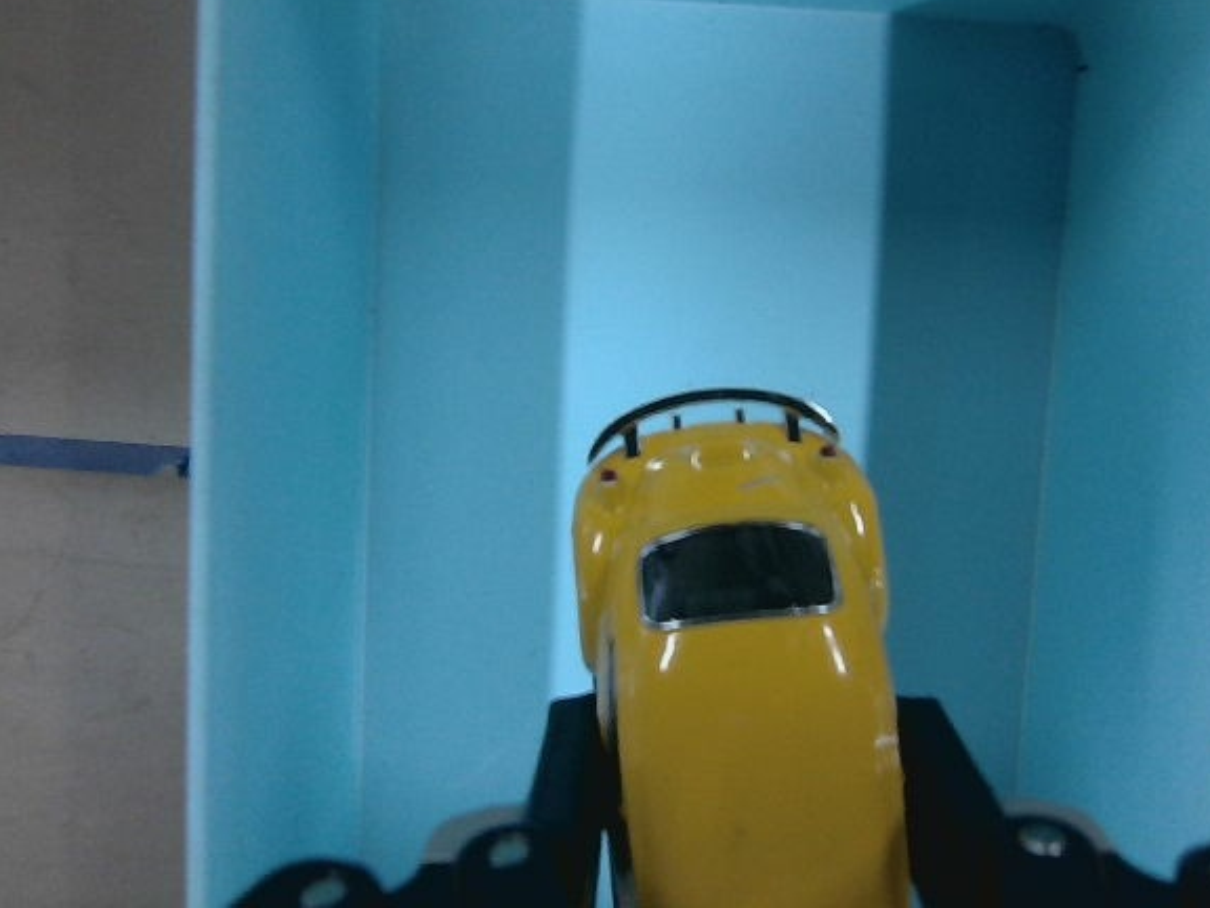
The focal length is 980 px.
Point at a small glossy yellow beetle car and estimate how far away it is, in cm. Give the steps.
Position in the image: (725, 534)
Edge pixels: (589, 666), (880, 642)
Size in pixels = √((880 − 589)² + (666 − 642)²) = 292 px
Physical size ≈ 4.2 cm
Depth = focal length × physical size ÷ size in pixels = 980 × 4.2 ÷ 292 = 14.1 cm
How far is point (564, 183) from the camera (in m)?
0.30
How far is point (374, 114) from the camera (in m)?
0.30
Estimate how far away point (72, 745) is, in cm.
31.6
